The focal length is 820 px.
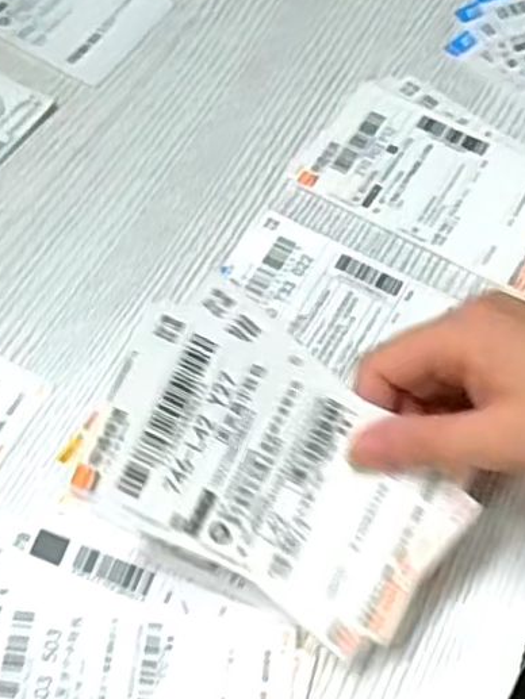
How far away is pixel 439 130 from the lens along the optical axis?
16.87 inches

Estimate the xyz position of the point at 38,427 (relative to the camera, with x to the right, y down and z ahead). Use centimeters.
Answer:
(-9.8, 3.5, 36.2)

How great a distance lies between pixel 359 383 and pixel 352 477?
35 mm

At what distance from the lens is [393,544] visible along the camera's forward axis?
0.984 ft

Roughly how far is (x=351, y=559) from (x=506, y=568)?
75mm

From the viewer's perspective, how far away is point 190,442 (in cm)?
29.7

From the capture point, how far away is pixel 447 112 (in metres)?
0.432

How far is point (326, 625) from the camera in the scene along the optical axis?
297 millimetres

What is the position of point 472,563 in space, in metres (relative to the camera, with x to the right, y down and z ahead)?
(0.086, 0.087, 0.331)

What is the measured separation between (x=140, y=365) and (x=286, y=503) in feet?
0.240

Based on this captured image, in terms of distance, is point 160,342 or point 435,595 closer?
point 160,342

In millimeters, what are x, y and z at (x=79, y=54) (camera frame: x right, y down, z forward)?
(-101, -162, 460)

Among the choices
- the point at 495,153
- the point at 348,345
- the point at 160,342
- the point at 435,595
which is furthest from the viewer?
the point at 495,153

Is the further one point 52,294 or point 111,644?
point 52,294

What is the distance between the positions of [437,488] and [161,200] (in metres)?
0.206

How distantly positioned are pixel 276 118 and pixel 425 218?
0.098 metres

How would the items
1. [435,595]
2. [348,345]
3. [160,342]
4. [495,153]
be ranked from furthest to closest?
[495,153], [348,345], [435,595], [160,342]

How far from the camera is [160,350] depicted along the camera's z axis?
29.5 centimetres

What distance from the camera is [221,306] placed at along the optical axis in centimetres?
29.5

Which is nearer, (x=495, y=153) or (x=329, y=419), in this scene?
(x=329, y=419)

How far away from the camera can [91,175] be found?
1.387ft

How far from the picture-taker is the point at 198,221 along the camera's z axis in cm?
40.9

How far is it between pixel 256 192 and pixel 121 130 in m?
0.084
